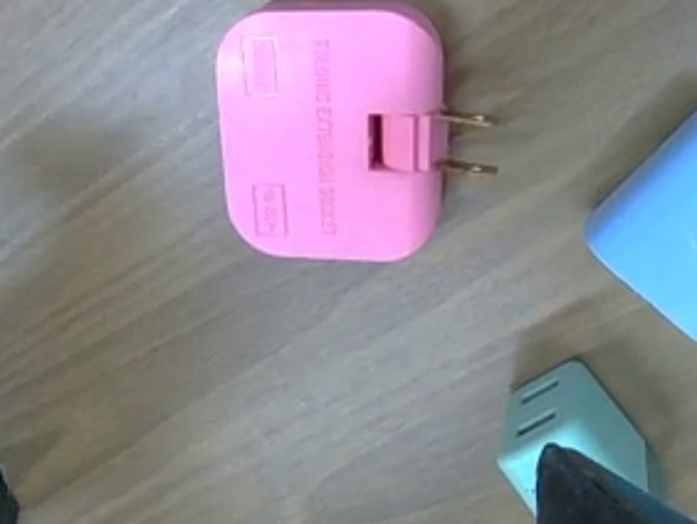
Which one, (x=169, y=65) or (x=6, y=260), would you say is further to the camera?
(x=6, y=260)

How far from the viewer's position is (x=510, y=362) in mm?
285

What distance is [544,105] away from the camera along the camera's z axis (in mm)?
256

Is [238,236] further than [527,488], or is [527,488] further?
[238,236]

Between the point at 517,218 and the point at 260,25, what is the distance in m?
0.085

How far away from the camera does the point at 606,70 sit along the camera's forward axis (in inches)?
9.85

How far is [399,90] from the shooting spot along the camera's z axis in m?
0.245

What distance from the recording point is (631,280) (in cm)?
23.8

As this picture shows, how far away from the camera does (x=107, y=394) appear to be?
0.318 meters

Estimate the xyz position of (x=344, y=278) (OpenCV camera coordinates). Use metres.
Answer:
(-0.001, 0.005, 0.285)

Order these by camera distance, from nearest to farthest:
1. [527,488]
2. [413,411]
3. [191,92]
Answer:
[527,488], [191,92], [413,411]

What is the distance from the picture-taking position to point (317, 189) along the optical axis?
0.258 metres

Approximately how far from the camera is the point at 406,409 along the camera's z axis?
298 mm

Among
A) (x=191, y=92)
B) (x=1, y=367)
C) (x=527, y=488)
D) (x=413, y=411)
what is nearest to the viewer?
(x=527, y=488)

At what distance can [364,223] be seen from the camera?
25.9 centimetres

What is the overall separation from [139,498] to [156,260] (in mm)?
92

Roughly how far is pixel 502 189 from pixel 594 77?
1.43 inches

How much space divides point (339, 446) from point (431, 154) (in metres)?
0.104

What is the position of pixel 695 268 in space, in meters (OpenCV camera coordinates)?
(0.081, 0.002, 0.234)

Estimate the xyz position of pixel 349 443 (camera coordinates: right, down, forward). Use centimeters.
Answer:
(0.0, 5.8, 30.7)

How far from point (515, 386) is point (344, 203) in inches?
3.07

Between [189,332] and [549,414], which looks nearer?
[549,414]

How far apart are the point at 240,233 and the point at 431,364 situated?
0.229 ft
